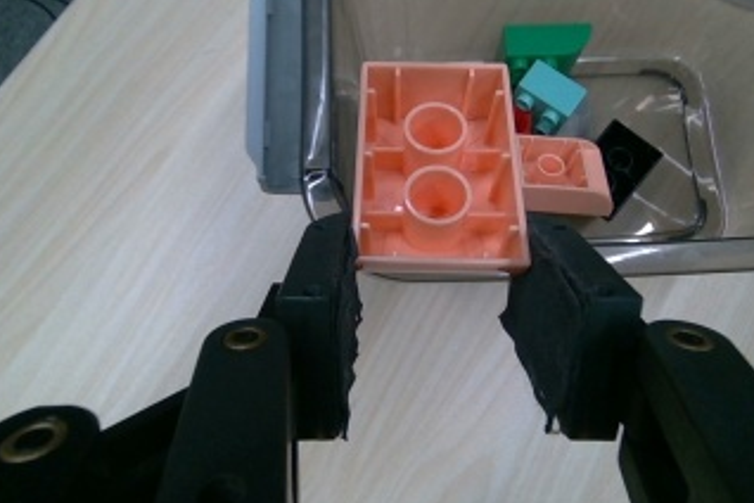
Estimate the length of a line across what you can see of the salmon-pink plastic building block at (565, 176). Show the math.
Real span ≈ 3.6 cm
Edges: (565, 138), (565, 212)
Span in pixels = 212 - 138 = 74 px
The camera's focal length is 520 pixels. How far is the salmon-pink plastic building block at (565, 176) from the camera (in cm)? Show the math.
Distance = focal length * real span / span in pixels = 520 * 3.6 / 74 = 25.3 cm
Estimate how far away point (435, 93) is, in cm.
11.9
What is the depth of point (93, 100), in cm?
31.4
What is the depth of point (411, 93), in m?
0.118
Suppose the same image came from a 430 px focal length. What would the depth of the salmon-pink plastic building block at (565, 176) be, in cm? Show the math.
Distance = focal length * real span / span in pixels = 430 * 3.6 / 74 = 20.9 cm
